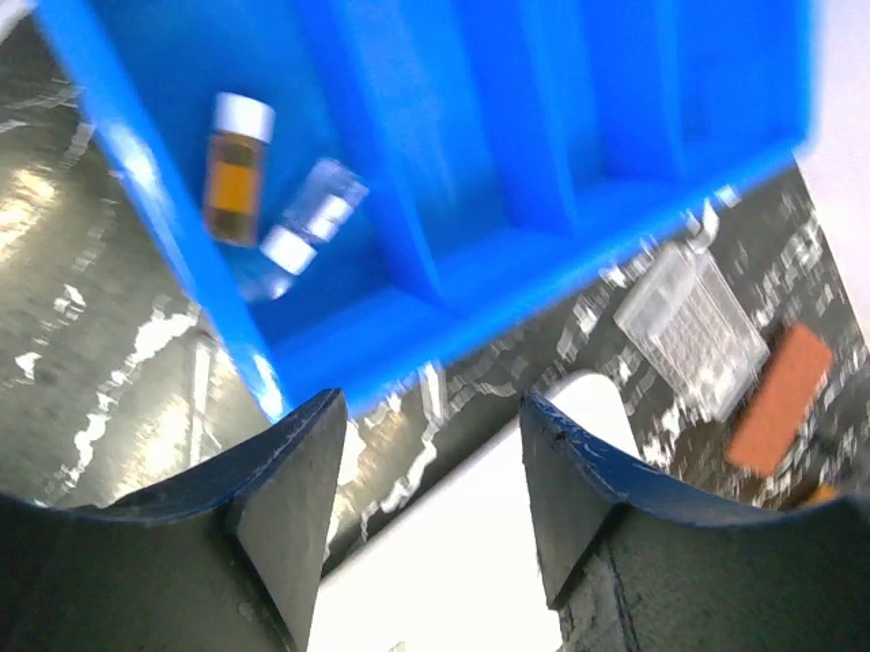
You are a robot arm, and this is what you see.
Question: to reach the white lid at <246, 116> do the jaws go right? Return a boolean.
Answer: false

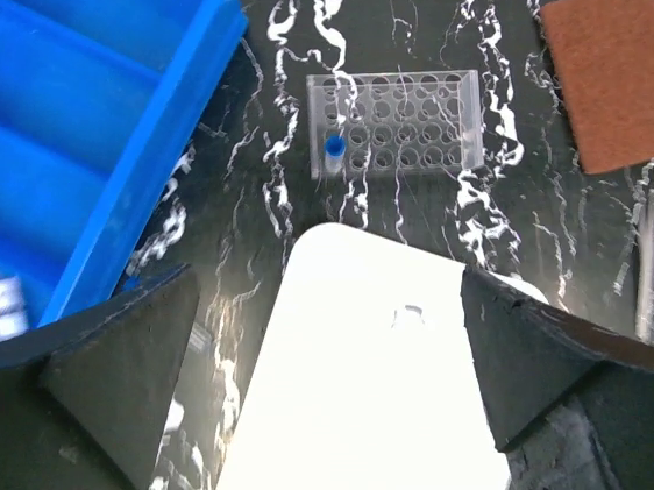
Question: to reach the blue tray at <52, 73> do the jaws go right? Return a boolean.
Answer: false

